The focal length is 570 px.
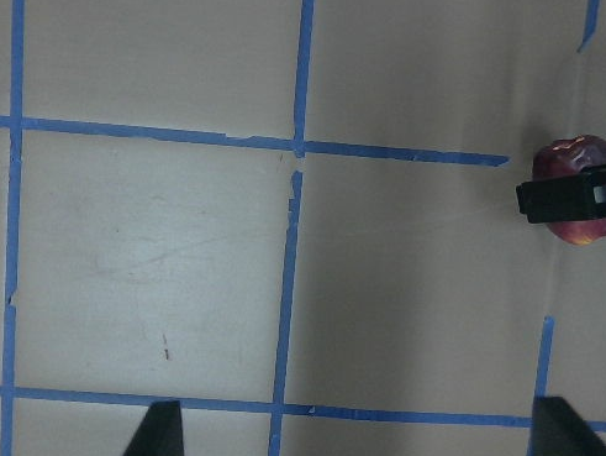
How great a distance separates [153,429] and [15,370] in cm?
45.1

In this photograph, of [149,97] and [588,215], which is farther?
[149,97]

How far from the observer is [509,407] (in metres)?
0.535

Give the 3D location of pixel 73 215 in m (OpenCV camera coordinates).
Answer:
(-0.198, -0.011, 0.496)

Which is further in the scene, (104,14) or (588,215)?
(104,14)

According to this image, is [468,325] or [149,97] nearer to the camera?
[149,97]

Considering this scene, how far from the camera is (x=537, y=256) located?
513mm

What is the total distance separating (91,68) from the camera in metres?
0.477

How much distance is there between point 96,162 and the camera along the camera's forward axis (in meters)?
0.489

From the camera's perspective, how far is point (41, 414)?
52.3 centimetres

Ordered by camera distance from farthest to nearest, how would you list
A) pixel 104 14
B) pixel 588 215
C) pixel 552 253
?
pixel 552 253 → pixel 104 14 → pixel 588 215

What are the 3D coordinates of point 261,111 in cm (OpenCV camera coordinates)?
(-3.6, -9.9, 48.7)

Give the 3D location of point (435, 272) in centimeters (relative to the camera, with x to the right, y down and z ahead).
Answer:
(11.8, 4.0, 51.3)

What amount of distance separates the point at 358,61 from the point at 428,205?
0.140m

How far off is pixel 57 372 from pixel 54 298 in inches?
2.67

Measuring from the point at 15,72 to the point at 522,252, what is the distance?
18.27 inches

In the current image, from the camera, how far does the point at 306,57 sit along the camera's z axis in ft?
1.576

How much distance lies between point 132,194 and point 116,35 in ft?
0.439

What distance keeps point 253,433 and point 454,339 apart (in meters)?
0.202

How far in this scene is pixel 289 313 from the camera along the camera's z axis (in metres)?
0.515

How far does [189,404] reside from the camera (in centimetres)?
52.6

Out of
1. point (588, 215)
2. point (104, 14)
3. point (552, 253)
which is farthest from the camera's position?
point (552, 253)

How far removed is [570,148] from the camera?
17.88 inches
